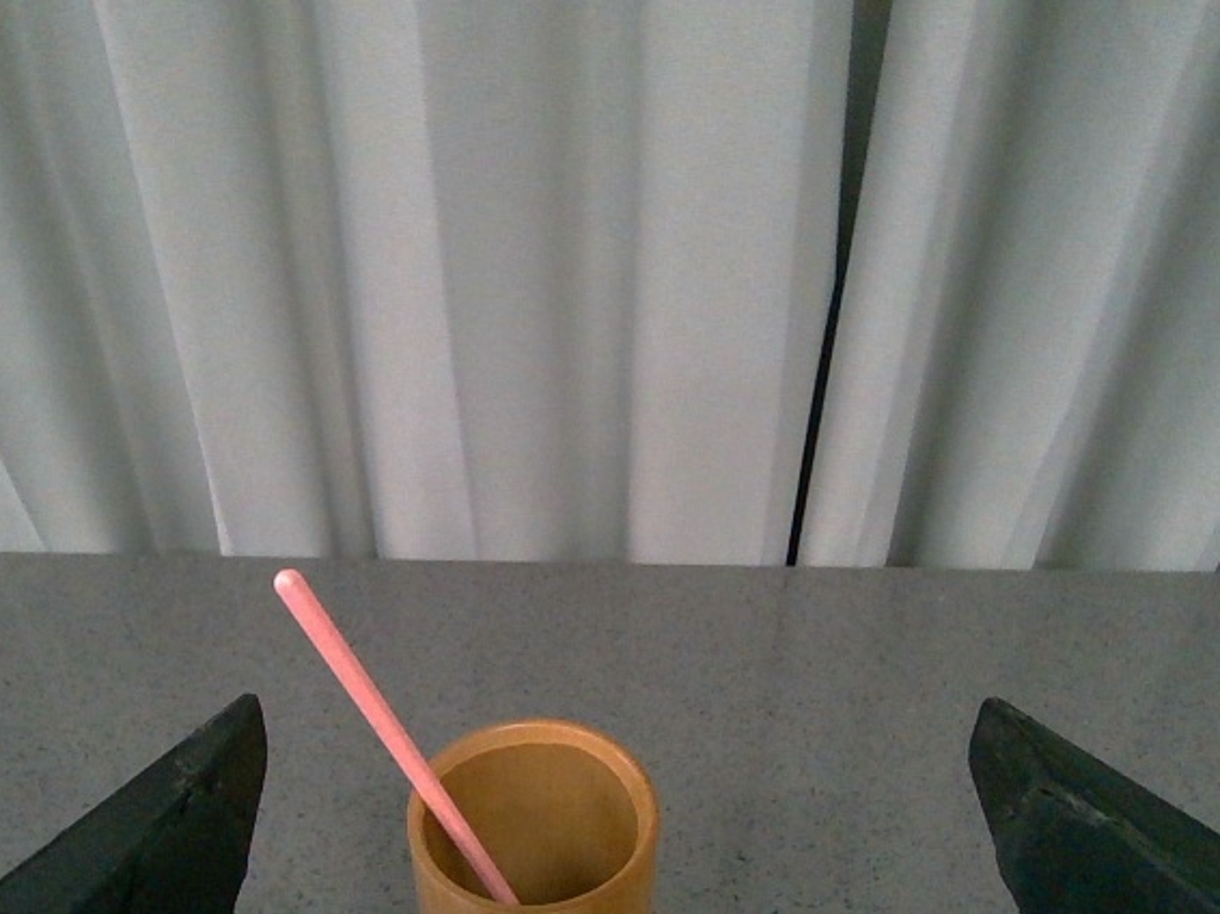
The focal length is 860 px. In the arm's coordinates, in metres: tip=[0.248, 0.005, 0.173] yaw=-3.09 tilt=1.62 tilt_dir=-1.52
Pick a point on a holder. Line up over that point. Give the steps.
Holder: pixel (535, 884)
Going straight down, the gripper lands: below the picture
Error right in the picture ≈ -0.013 m
Error up in the picture ≈ 0.162 m
Picture right, in the arm's axes = (cos(yaw), sin(yaw)) = (cos(-3.09), sin(-3.09)) = (-0.999, -0.052)
Picture up, in the arm's axes = (-sin(yaw), cos(yaw)) = (0.052, -0.999)
Move = error right * picture right + error up * picture up = -0.013 * (-0.999, -0.052) + 0.162 * (0.052, -0.999) = (0.021, -0.161) m
New position = tip + move = (0.248, 0.005) + (0.021, -0.161) = (0.269, -0.156) m
Length of the move = sqrt(0.021^2 + (-0.161)^2) = 0.162 m
Already lined up (within 0.02 m)? 0.162 >= 0.02, so no
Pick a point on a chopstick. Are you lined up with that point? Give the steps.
Chopstick: pixel (382, 725)
Going straight down, the gripper lands: below the picture
Error right in the picture ≈ -0.056 m
Error up in the picture ≈ 0.128 m
Picture right, in the arm's axes = (cos(yaw), sin(yaw)) = (cos(-3.09), sin(-3.09)) = (-0.999, -0.052)
Picture up, in the arm's axes = (-sin(yaw), cos(yaw)) = (0.052, -0.999)
Move = error right * picture right + error up * picture up = -0.056 * (-0.999, -0.052) + 0.128 * (0.052, -0.999) = (0.063, -0.125) m
New position = tip + move = (0.248, 0.005) + (0.063, -0.125) = (0.311, -0.120) m
Length of the move = sqrt(0.063^2 + (-0.125)^2) = 0.140 m
Lined up (within 0.02 m)? 0.140 >= 0.02, so no
